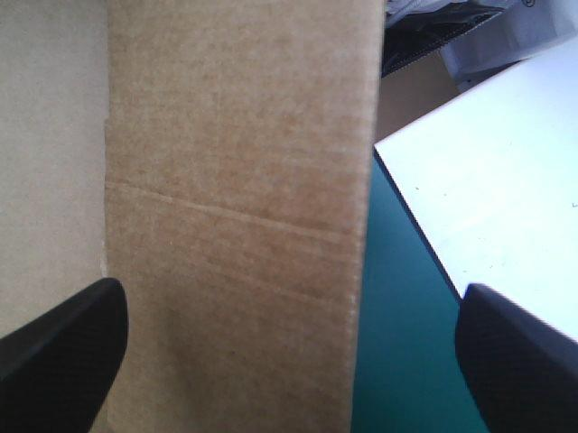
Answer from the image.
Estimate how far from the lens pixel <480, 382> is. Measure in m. 0.109 m
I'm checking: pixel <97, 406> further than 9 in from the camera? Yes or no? no
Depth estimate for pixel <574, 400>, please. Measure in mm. 76 mm
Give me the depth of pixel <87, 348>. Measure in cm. 10.0 cm
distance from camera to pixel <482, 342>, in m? 0.108 m
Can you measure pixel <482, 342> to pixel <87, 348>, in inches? 3.6 in
